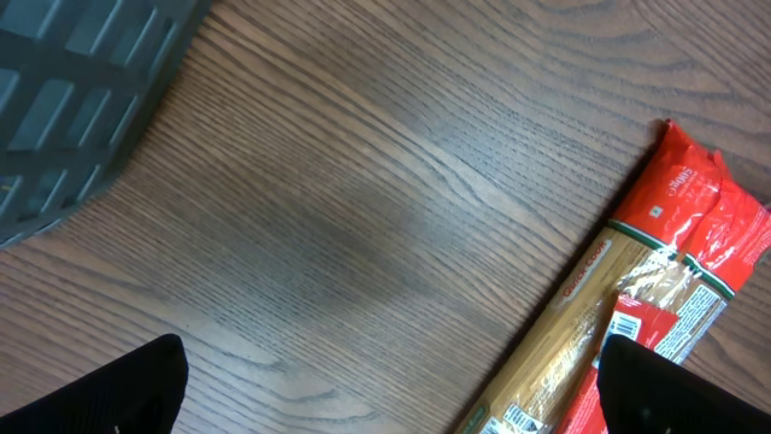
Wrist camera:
Operator: What is the lateral distance, with direction, from the gripper tips to the red packet near (643,323)?
Robot: right by 0.137 m
Operator: Find the left/right offset of the pasta package near (676,251) relative to the tips of the gripper.
Robot: right by 0.156 m
Operator: Quick check: fingertips to the red packet near (643,323), along the approach axis, how far?
Robot: 0.090 m
Operator: How far must the jaws travel forward to reach the level of the pasta package near (676,251)?
Robot: 0.109 m
